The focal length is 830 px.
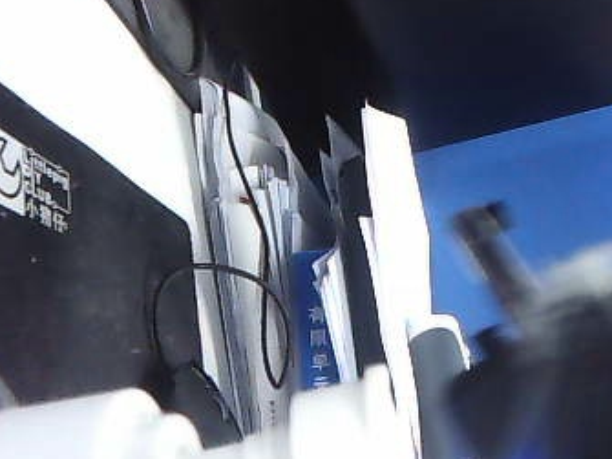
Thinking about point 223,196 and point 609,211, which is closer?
point 223,196

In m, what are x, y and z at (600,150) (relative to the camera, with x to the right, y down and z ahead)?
(0.287, -0.076, 0.782)

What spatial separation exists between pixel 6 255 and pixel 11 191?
30mm

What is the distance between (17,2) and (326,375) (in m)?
0.301

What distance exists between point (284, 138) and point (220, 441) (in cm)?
36.0

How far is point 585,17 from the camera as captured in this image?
632 millimetres

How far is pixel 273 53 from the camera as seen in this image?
65.2 cm

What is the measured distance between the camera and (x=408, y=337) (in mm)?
597

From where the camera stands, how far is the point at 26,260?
36.0 cm

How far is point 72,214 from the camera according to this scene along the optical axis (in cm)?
40.8

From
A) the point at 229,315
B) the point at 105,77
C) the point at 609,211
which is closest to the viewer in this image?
the point at 105,77

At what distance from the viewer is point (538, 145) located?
2.617 feet

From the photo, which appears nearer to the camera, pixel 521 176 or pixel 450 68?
pixel 450 68

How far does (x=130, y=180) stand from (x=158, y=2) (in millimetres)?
150

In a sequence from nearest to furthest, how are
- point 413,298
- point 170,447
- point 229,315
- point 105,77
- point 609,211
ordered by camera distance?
point 170,447, point 105,77, point 229,315, point 413,298, point 609,211

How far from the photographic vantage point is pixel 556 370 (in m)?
0.133

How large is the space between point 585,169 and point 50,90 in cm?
54.0

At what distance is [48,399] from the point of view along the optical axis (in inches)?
13.97

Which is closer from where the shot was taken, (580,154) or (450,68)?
(450,68)

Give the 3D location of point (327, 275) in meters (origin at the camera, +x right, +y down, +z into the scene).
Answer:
(0.015, 0.031, 0.563)

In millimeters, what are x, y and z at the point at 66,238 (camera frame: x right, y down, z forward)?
(-108, 4, 397)

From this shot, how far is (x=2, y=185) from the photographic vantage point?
0.354 m

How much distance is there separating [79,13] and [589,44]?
1.345 feet
